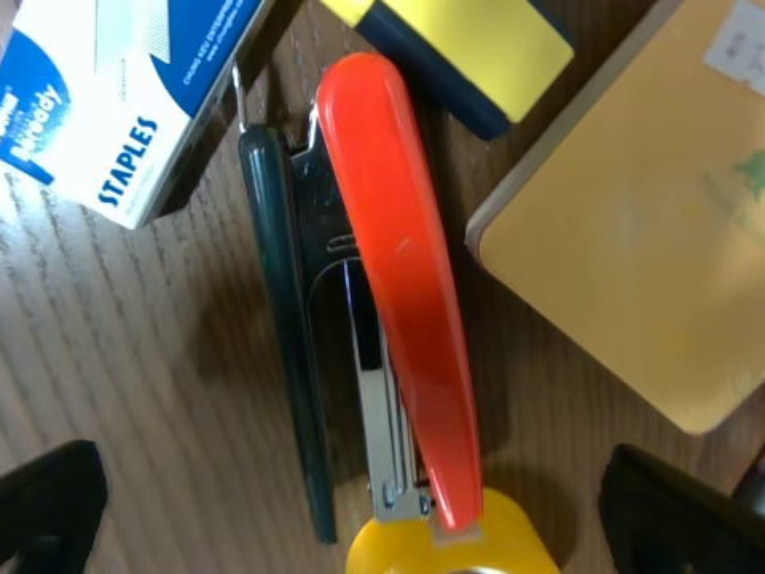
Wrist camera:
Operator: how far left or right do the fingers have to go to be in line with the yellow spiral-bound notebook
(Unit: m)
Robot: Right: 0.066 m
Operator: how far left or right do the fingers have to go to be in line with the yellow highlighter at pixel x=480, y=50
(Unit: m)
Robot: Right: 0.023 m
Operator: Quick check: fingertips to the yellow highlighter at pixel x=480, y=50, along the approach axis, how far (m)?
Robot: 0.026 m
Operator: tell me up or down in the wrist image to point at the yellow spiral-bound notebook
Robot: Up
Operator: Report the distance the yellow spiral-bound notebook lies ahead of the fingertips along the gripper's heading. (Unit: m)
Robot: 0.031 m
